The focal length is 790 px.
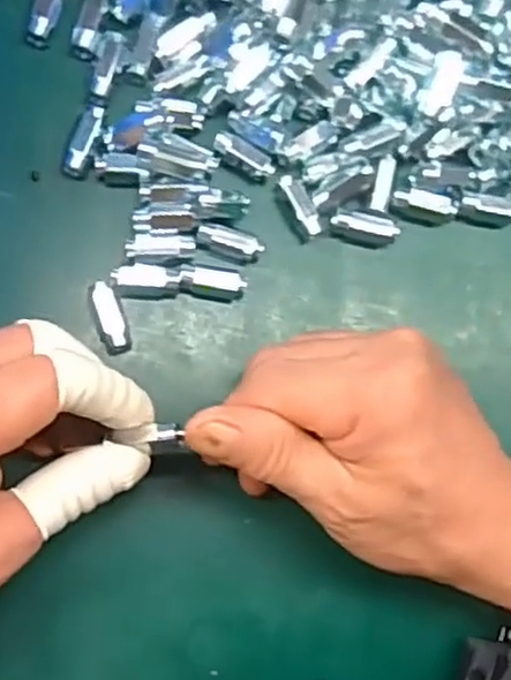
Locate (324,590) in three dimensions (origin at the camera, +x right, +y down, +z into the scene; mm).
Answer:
(29, 105, 323)

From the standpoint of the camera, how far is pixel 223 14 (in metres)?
0.338

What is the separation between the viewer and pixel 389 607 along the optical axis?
1.064 feet

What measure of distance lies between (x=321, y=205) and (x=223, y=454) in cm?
12.7

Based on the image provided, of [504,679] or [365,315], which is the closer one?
[504,679]

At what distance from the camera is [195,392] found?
12.97 inches

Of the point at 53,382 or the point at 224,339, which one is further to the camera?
the point at 224,339

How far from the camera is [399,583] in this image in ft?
1.068

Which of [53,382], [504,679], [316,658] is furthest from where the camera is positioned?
[316,658]

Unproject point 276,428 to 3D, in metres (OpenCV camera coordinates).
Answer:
(0.007, 0.031, 0.269)

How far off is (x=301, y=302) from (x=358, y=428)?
0.093 meters

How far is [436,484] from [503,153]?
155 mm

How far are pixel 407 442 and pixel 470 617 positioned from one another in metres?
0.112

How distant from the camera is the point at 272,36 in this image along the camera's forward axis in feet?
1.086

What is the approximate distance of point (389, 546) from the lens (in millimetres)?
271

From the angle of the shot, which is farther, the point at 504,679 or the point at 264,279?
the point at 264,279

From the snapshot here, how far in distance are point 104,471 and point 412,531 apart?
4.27 inches

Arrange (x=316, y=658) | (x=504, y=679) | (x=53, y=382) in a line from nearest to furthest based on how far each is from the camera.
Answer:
(x=53, y=382), (x=504, y=679), (x=316, y=658)

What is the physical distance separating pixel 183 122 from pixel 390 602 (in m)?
0.217

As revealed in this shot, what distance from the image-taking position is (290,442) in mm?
270

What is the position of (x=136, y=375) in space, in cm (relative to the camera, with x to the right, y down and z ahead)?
(-4.9, 1.5, 32.7)

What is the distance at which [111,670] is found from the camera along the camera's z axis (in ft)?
1.010

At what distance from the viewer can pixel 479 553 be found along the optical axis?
0.901 ft
